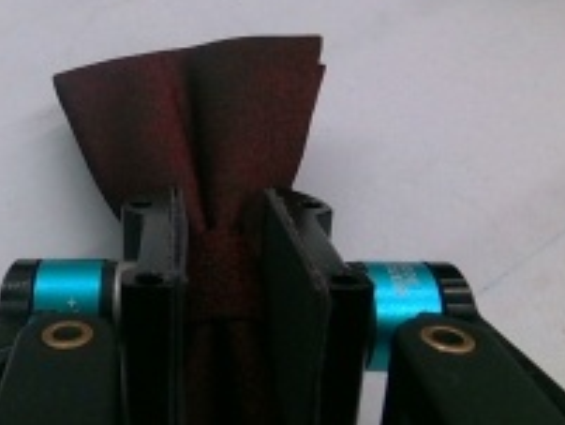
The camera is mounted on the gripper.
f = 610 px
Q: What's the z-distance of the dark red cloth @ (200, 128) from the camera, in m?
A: I'd say 0.116 m.
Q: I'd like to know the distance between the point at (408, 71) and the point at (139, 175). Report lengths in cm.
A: Approximately 8.4 cm.
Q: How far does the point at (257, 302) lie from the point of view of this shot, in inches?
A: Close to 3.8 in.
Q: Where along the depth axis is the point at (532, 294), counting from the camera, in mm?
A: Close to 136 mm.
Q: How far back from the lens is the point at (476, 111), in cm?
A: It's 15.9 cm away.
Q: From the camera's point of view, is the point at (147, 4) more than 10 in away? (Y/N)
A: N
